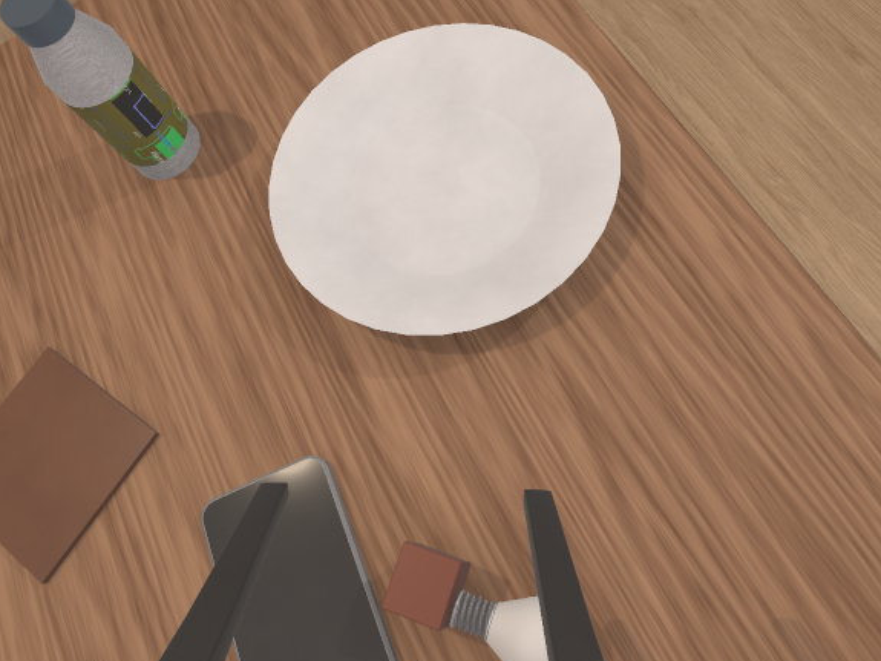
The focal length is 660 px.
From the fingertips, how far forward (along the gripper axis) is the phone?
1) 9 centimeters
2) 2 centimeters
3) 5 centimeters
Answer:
1)
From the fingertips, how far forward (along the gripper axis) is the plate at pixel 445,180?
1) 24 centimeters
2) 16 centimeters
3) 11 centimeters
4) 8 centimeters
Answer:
1)
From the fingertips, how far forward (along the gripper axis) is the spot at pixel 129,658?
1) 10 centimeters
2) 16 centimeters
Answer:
1)
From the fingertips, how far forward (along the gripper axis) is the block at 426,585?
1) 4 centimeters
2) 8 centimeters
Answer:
2)
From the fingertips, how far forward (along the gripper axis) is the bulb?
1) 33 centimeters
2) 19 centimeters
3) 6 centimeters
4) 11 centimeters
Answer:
3)
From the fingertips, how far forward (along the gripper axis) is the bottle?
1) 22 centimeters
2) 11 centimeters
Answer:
1)
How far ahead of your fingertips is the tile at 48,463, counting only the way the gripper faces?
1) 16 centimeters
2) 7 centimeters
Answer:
1)
